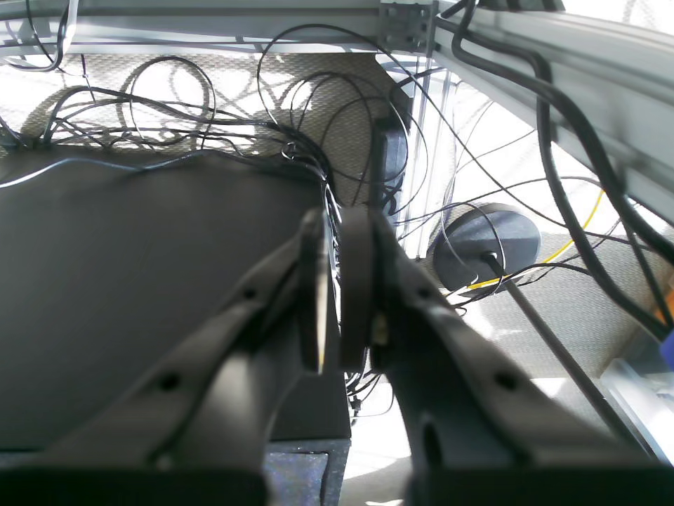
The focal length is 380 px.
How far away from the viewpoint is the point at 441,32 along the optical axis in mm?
434

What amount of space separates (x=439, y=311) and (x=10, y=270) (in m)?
0.44

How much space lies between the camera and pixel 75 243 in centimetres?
41.1

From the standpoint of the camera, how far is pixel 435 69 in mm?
540

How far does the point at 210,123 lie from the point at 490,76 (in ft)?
1.49

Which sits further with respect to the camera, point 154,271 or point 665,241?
point 154,271

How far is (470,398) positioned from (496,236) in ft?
2.57

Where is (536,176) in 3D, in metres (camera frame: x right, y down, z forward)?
(0.379, -0.145, 0.717)

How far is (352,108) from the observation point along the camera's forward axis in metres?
0.62

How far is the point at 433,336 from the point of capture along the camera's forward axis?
7.3 centimetres

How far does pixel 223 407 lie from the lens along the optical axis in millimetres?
64

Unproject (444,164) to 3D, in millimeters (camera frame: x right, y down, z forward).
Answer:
(187, -154, 661)

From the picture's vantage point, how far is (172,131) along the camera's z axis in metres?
0.62

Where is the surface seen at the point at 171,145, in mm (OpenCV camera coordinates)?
(-272, -178, 634)

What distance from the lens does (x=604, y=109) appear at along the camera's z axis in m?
0.21

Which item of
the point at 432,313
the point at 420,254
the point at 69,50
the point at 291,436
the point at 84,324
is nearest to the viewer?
the point at 432,313

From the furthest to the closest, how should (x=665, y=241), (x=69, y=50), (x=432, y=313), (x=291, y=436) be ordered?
(x=69, y=50), (x=291, y=436), (x=665, y=241), (x=432, y=313)

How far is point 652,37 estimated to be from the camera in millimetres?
200

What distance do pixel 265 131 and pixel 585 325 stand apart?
37.15 inches

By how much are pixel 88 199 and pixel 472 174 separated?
61.2cm

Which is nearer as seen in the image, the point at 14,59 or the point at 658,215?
the point at 658,215

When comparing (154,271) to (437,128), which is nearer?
(154,271)

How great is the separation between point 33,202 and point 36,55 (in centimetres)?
21.7
